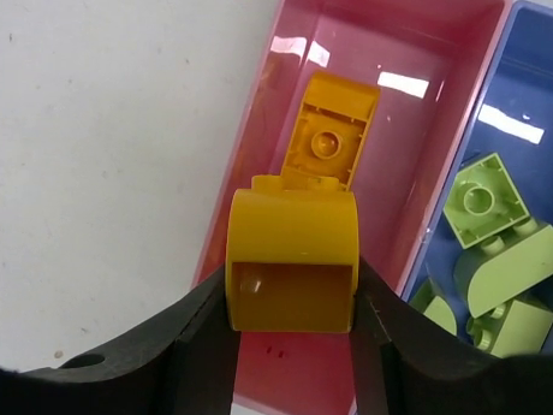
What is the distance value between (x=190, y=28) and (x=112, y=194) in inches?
3.76

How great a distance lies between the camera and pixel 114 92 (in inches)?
9.94

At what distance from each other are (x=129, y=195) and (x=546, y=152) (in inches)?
8.27

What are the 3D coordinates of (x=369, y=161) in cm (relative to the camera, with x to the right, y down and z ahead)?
(4.6, -2.2, 22.9)

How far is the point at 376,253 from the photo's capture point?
0.233 meters

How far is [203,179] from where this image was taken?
249 millimetres

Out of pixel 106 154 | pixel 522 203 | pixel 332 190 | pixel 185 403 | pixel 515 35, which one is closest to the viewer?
pixel 185 403

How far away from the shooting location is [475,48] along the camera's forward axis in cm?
16.9

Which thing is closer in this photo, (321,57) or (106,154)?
(321,57)

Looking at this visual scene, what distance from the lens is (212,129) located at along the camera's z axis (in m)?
0.245

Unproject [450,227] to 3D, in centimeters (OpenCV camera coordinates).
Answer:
(8.3, 1.0, 22.1)

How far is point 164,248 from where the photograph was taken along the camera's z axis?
258 mm

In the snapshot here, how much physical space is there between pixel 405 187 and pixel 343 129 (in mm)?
44

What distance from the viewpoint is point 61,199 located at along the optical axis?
26.5 centimetres

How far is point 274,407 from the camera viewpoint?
0.176 m

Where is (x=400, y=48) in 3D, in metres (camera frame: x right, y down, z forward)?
(0.059, -0.075, 0.220)

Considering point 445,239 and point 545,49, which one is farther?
point 445,239

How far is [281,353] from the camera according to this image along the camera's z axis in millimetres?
216

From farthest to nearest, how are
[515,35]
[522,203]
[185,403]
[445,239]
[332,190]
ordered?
[445,239]
[522,203]
[515,35]
[332,190]
[185,403]

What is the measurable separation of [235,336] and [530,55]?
0.163m

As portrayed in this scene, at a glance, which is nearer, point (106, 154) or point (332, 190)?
point (332, 190)

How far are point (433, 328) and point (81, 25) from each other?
0.787 feet

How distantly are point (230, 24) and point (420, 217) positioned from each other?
0.138 metres
